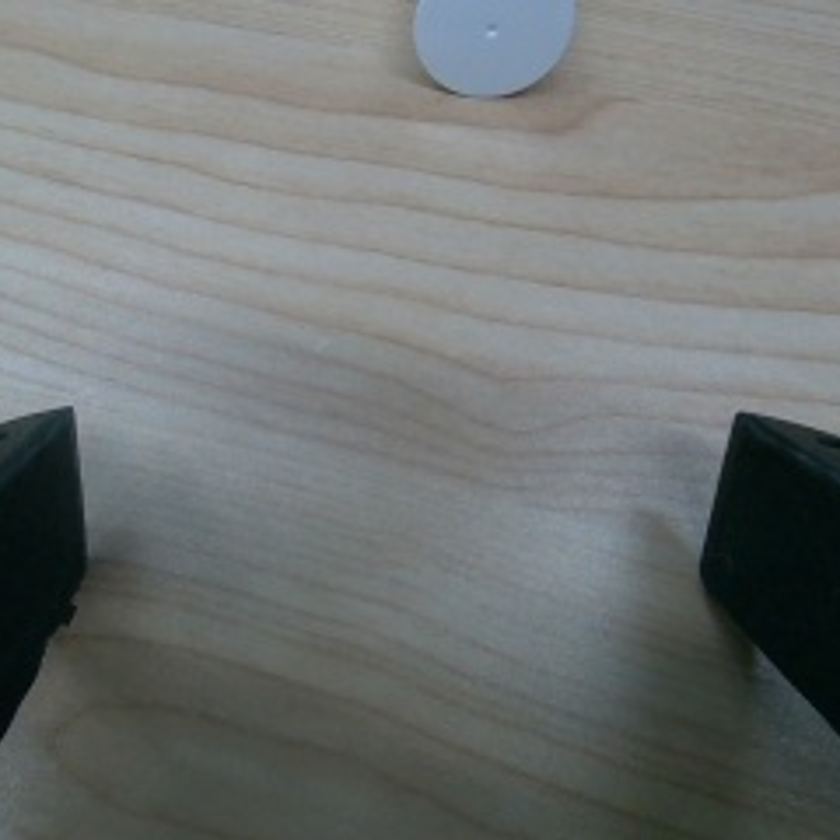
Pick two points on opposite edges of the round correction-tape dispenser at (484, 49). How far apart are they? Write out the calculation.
Physical span ≈ 2.6 cm
Endpoints: (418, 49), (565, 49)
Apparent span = 565 − 418 = 147 px
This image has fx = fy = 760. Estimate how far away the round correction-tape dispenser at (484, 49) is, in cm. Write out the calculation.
Depth = focal length × physical span / apparent span = 760 × 2.6 / 147 = 13.4 cm
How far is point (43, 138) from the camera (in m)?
0.14
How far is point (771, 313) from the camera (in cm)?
12.2
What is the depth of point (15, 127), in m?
0.14
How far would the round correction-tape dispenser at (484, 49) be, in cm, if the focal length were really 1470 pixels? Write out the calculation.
Depth = focal length × physical span / apparent span = 1470 × 2.6 / 147 = 26.0 cm
